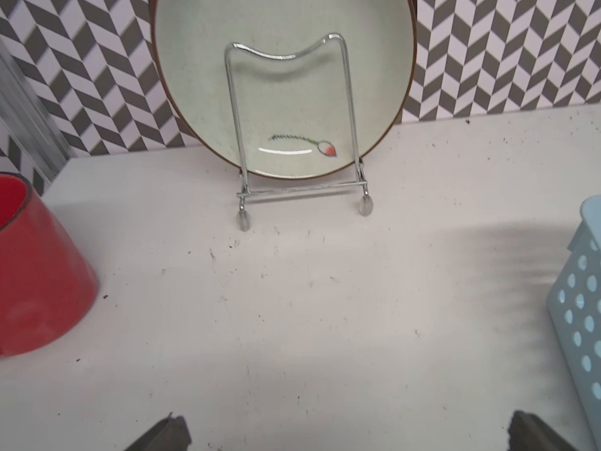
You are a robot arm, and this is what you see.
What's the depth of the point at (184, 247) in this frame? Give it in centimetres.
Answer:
29.8 centimeters
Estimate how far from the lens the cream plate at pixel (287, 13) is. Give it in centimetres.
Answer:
23.4 centimeters
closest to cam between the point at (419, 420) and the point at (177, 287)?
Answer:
the point at (419, 420)
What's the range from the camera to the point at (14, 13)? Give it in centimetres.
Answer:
34.6 centimeters
